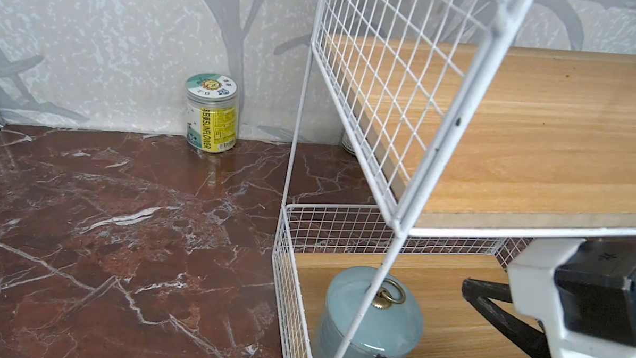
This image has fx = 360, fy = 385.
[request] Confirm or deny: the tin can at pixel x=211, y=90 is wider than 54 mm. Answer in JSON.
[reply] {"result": true}
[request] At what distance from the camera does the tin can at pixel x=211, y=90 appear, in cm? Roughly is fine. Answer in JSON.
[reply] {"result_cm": 52}
